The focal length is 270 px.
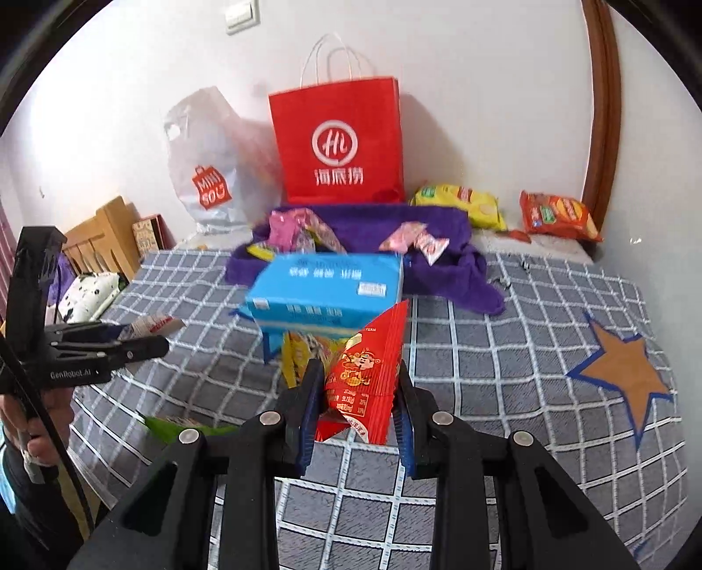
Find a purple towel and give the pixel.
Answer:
(438, 263)

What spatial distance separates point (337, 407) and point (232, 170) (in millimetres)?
506

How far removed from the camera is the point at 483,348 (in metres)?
0.253

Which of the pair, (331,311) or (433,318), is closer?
(331,311)

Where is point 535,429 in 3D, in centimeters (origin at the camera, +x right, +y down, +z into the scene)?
(15.2, 11.1, 17.3)

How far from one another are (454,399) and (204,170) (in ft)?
1.867

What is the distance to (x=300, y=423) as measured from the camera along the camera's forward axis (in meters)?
0.076

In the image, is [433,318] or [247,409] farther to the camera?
[433,318]

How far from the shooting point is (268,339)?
291 mm

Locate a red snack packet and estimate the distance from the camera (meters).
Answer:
[364,377], 0.092 meters

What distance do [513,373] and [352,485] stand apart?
6.94 inches

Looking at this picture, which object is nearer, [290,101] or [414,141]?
[290,101]

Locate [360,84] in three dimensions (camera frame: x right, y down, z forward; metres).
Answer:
(0.007, -0.346, 0.339)

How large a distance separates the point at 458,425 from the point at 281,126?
51.9 centimetres

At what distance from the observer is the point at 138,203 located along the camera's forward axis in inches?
27.77

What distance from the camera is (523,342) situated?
0.246 meters

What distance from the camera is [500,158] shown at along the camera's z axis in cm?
46.5

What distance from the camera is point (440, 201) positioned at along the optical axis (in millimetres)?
461

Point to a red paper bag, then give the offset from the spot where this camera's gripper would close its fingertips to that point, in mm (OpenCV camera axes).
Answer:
(338,140), offset (-32, -313, 289)

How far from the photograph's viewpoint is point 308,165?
1.518 ft
